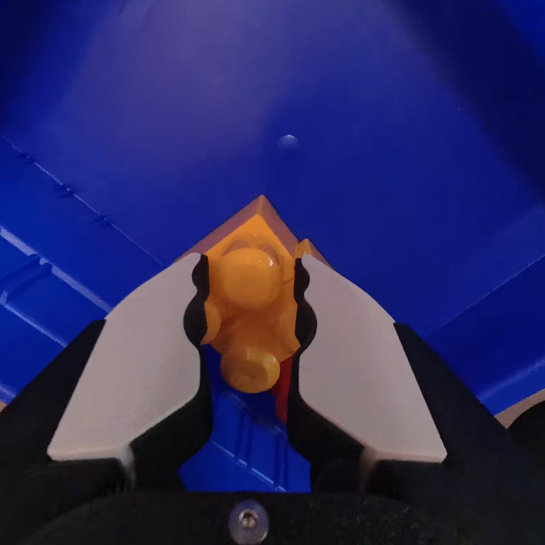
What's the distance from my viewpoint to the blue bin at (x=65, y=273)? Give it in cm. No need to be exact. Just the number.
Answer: 14
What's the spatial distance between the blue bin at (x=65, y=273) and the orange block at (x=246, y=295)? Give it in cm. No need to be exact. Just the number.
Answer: 8
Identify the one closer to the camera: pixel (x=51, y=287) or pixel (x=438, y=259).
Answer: pixel (x=51, y=287)
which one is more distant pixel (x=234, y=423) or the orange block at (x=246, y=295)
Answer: pixel (x=234, y=423)
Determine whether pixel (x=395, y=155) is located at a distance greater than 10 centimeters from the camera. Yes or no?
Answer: yes
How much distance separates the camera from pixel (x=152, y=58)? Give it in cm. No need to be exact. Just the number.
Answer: 15
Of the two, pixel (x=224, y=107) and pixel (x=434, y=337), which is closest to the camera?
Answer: pixel (x=224, y=107)
